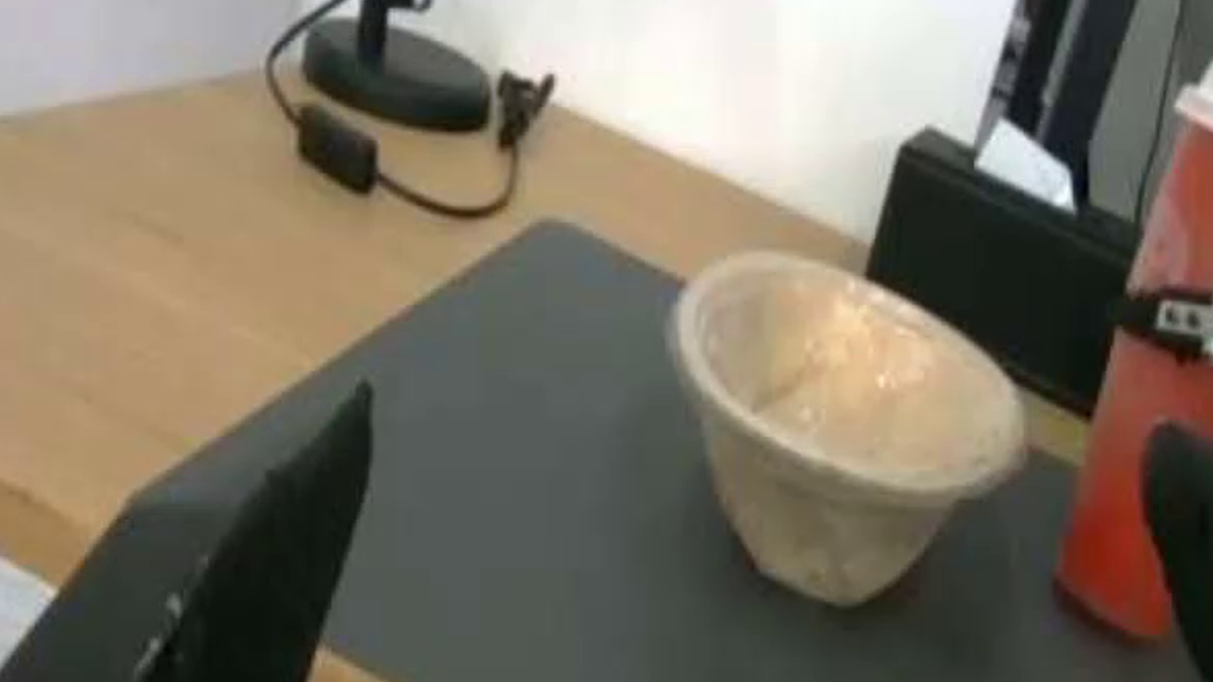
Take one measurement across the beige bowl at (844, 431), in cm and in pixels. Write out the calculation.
Actual size ~ 13.8 cm
Opposite edges: (702, 275), (935, 530)
Size in the image = sqrt((935 - 702)**2 + (530 - 275)**2) = 345 px
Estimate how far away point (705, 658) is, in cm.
37.9
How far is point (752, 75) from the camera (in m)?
0.90
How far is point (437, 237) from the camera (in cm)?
60.6
